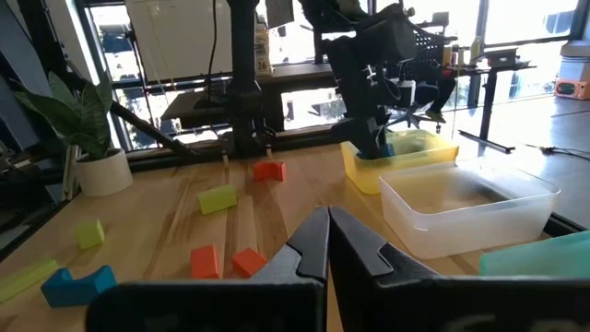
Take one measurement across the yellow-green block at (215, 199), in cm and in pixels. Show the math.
Actual span ≈ 6.1 cm
Endpoints: (200, 204), (235, 193)
Apparent span = sqrt((235 - 200)^2 + (204 - 193)^2) = 37 px
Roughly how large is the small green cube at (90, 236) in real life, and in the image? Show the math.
Actual span ≈ 3.5 cm
Endpoints: (86, 223), (93, 245)
Apparent span = sqrt((93 - 86)^2 + (245 - 223)^2) = 23 px
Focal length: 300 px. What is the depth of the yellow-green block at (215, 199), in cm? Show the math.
Distance from the camera = focal length * actual span / apparent span = 300 * 6.1 / 37 = 49.5 cm
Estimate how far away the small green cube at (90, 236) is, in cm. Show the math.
Distance from the camera = focal length * actual span / apparent span = 300 * 3.5 / 23 = 45.7 cm
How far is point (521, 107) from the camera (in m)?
3.864
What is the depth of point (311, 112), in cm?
301.4
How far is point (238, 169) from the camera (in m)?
0.674
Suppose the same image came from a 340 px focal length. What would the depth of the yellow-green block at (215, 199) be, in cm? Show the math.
Distance from the camera = focal length * actual span / apparent span = 340 * 6.1 / 37 = 56.1 cm
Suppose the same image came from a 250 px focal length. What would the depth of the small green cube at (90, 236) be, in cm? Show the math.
Distance from the camera = focal length * actual span / apparent span = 250 * 3.5 / 23 = 38.0 cm
